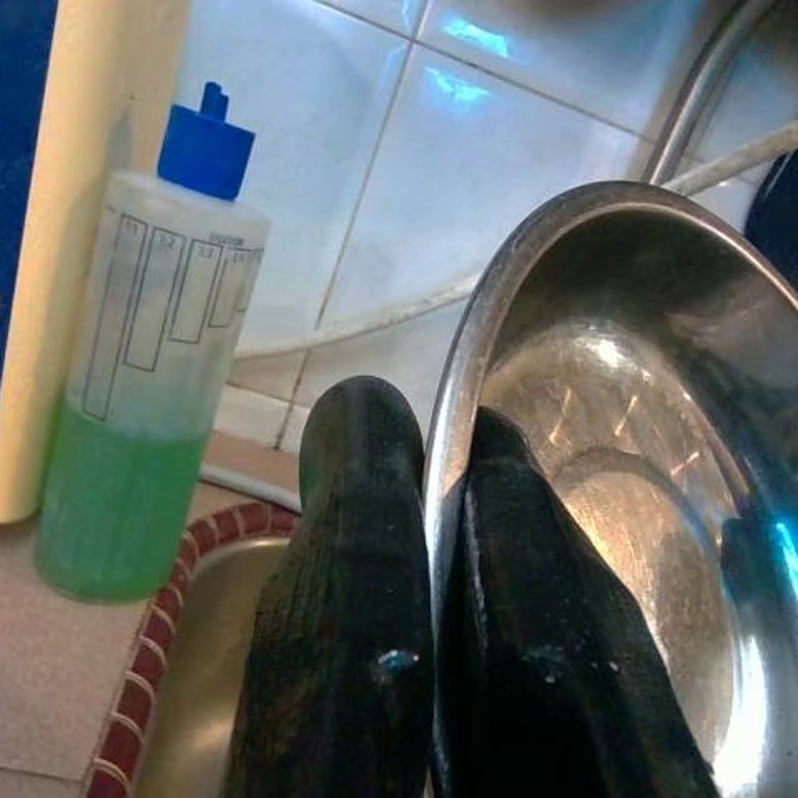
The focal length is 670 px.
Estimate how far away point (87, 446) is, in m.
0.250
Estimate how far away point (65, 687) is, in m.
0.239
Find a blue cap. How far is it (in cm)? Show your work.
Position in the image: (206, 150)
Edge pixels: (194, 189), (222, 90)
Span in pixels = √((222 - 194)² + (189 - 90)²) = 103 px
True span ≈ 3.7 cm
Depth = focal length · true span / span in pixels = 670 · 3.7 / 103 = 24.1 cm
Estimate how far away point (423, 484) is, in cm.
7.6
